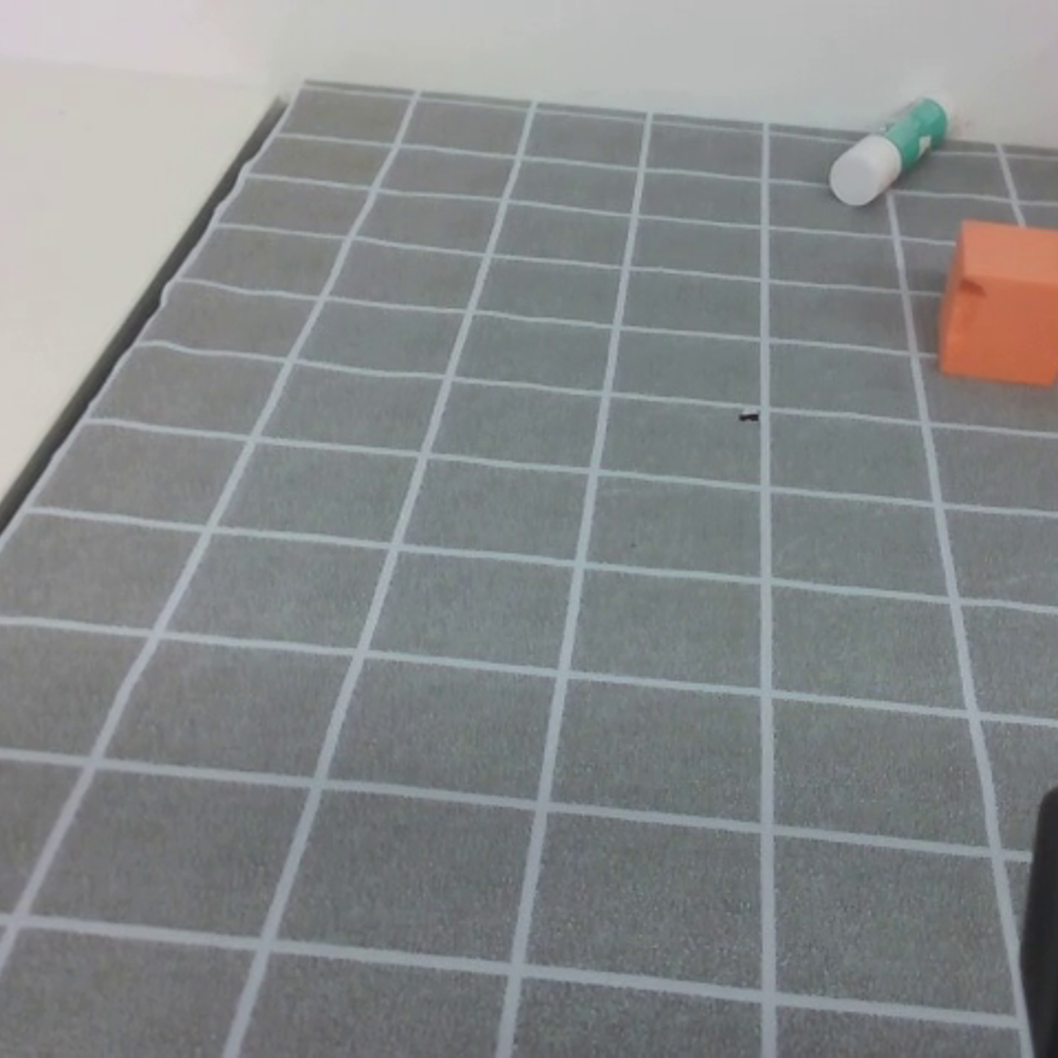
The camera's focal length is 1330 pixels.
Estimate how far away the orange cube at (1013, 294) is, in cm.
42.0
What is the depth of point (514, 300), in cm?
44.6
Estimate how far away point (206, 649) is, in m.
0.32
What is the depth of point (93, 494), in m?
0.36
